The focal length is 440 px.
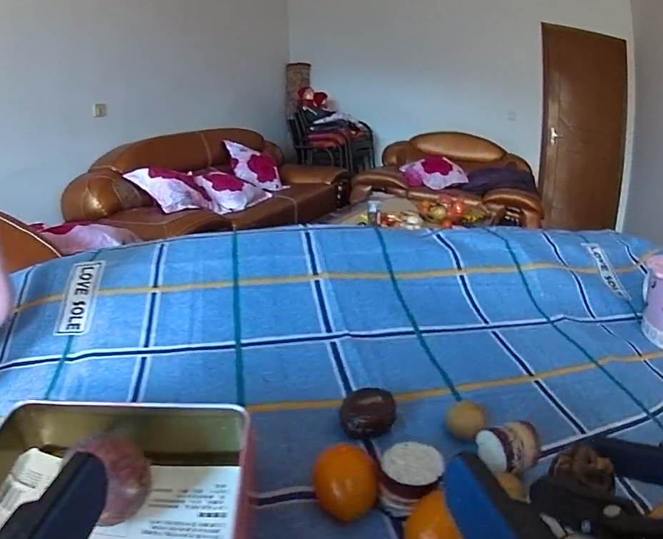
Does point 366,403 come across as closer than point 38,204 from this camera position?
Yes

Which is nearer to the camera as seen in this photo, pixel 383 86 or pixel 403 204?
pixel 403 204

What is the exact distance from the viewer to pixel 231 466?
22.8 centimetres

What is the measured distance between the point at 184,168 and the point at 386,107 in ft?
7.656

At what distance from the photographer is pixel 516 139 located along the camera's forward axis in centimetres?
385.6

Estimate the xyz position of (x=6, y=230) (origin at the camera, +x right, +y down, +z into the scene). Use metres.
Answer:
(-0.844, -0.137, 0.914)

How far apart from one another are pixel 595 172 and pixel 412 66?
205.8cm

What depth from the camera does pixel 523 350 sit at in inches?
14.27

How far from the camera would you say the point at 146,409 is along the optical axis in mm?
211

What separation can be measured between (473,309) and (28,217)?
2.438 m

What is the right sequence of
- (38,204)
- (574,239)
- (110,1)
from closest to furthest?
(574,239), (38,204), (110,1)

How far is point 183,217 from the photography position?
205.5 centimetres

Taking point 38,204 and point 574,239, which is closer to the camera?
point 574,239

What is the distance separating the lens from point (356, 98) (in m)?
4.265

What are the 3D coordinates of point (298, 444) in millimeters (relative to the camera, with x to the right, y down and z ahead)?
(-19, 107, 251)

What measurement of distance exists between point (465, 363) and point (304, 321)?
0.470 ft

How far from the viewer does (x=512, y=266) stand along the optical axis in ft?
1.539

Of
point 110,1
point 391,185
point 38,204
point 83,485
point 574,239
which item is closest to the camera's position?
point 83,485

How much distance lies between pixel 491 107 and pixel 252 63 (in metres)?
2.290

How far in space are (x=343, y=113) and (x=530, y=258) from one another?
419.9 centimetres

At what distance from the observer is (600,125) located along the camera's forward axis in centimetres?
352.9

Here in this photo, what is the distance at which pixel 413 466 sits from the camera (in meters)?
0.201

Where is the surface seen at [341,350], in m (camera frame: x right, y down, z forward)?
(0.008, 0.065, 0.349)
